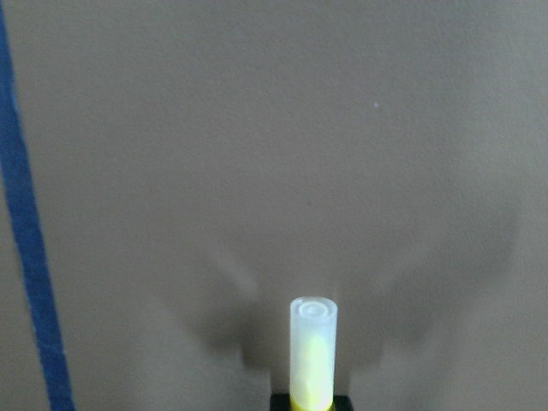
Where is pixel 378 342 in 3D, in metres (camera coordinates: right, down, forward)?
(0.039, 0.053, 0.152)

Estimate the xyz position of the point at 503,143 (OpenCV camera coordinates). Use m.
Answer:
(0.075, -0.020, 0.130)

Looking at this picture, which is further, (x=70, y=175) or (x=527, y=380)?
(x=527, y=380)

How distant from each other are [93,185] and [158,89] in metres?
0.039

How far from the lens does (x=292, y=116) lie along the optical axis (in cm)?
12.7

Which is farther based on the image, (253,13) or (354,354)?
(354,354)

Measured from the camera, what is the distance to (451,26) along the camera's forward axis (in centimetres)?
12.0

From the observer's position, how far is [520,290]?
14.7 centimetres

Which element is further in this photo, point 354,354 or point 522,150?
point 354,354

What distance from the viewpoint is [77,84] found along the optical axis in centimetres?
12.3

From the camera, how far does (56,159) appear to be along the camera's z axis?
0.129 m

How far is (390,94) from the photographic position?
4.92 inches

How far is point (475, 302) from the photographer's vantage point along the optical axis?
0.148 metres

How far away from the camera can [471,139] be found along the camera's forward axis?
0.426 ft

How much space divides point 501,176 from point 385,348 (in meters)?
0.076

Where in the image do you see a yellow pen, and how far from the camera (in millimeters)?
(312, 360), 137 millimeters

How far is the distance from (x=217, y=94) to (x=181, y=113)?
0.013 m
